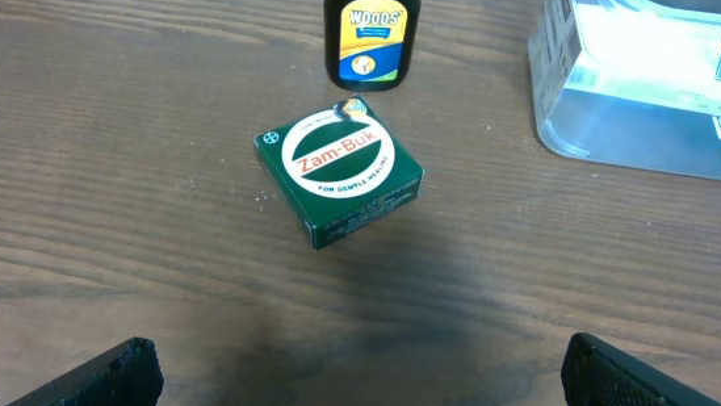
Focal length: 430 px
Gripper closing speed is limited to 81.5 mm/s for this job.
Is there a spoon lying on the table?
No, there isn't.

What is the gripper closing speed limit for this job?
The gripper closing speed limit is 81.5 mm/s.

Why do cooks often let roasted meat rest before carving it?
Resting helps the meat hold on to its juices when it is cut.

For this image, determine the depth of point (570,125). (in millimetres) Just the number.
229

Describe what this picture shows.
A small green Zam-Buk box sits on a wooden surface near a dark Woods' bottle and a clear plastic container, with two black gripper tips at the lower edge.

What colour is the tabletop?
The tabletop is a greyish brown.

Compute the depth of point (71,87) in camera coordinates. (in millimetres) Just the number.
264

